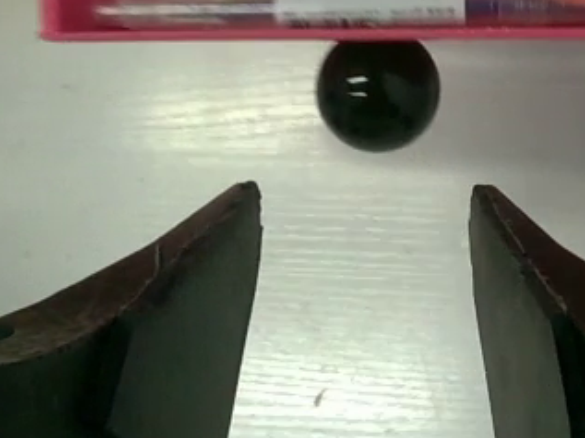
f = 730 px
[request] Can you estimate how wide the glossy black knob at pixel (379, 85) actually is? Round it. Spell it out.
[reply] three centimetres
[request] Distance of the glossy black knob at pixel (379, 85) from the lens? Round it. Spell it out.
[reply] seventeen centimetres
